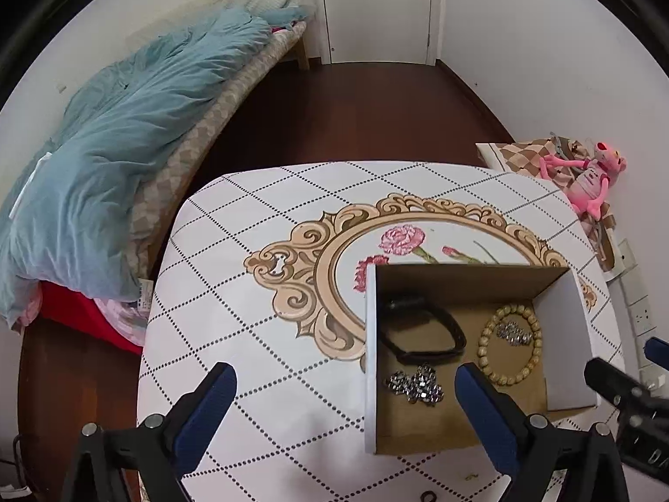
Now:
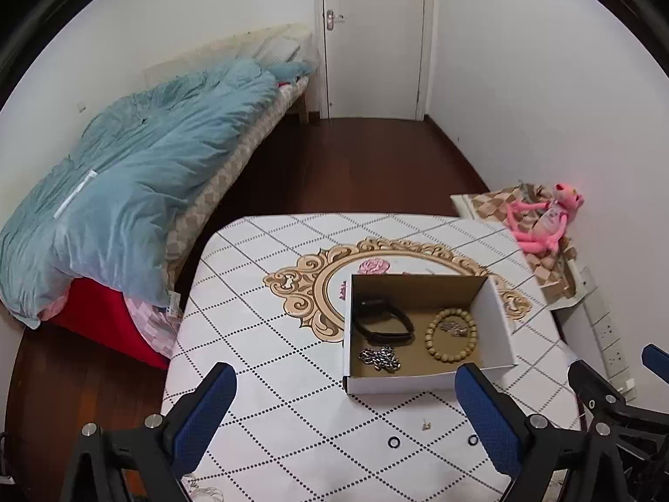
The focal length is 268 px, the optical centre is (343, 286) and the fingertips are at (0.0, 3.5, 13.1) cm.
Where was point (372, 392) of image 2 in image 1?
[405, 437]
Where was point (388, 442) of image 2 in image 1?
[421, 497]
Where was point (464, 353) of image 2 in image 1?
[527, 372]
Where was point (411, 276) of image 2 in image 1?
[465, 268]
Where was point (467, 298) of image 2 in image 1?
[532, 291]
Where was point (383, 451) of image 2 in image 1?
out of view
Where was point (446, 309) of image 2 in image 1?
[504, 306]
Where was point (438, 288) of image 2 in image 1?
[498, 280]
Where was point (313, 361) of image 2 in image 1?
[318, 390]
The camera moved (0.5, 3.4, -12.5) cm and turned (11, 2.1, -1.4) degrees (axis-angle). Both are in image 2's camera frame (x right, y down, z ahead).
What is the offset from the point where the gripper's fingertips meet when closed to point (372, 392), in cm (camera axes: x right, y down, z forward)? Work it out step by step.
In image 1: (405, 437)
Lens distortion: too large to triangulate
Depth ~ 27.9 cm
Right of the camera ~ 3.3 cm
Down from the camera ~ 11.7 cm
From the fingertips = (right, down, depth) - fingertips = (3.3, 11.7, 27.9) - (0.0, 3.5, 13.1) = (3.3, 8.2, 14.8) cm
Would the fingertips close on that exact spot? no
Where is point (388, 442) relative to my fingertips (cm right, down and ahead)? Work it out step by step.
In image 1: (421, 497)
Lens distortion: too large to triangulate
Depth ~ 25.3 cm
Right of the camera ~ 5.0 cm
Down from the camera ~ 16.9 cm
From the fingertips = (right, down, depth) - fingertips = (5.0, 16.9, 25.3) - (0.0, 3.5, 13.1) = (5.0, 13.4, 12.2) cm
Would the fingertips close on that exact spot? no
